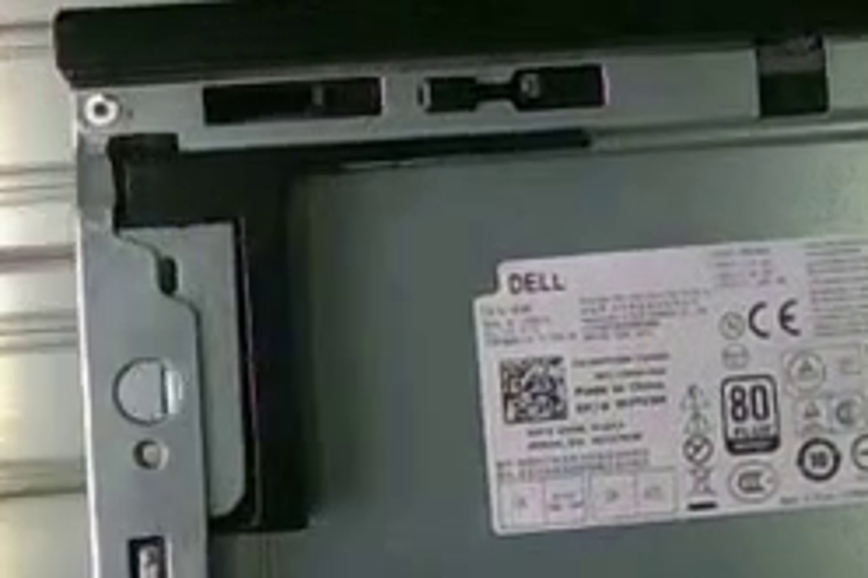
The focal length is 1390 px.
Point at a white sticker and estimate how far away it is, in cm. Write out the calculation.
Position in the image: (757, 376)
Edge pixels: (716, 245), (738, 514)
Size in the image = √((738 − 716)² + (514 − 245)²) = 270 px
True size ≈ 4.2 cm
Distance = focal length × true size / size in the image = 1390 × 4.2 / 270 = 21.6 cm
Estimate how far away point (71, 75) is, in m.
0.203
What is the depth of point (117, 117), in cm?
20.6
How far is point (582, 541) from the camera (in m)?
0.216
